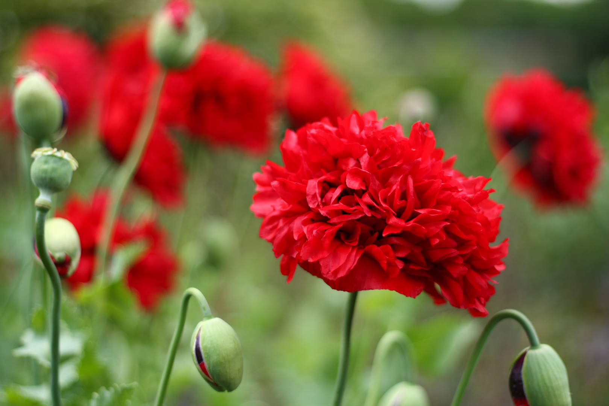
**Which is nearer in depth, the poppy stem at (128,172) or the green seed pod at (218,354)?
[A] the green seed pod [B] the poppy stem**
[A] the green seed pod

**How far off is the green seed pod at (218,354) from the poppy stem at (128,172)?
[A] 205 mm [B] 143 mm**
[B] 143 mm

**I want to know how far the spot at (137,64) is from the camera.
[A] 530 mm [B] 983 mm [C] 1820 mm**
[A] 530 mm

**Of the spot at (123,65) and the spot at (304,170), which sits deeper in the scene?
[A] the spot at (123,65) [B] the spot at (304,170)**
[A] the spot at (123,65)

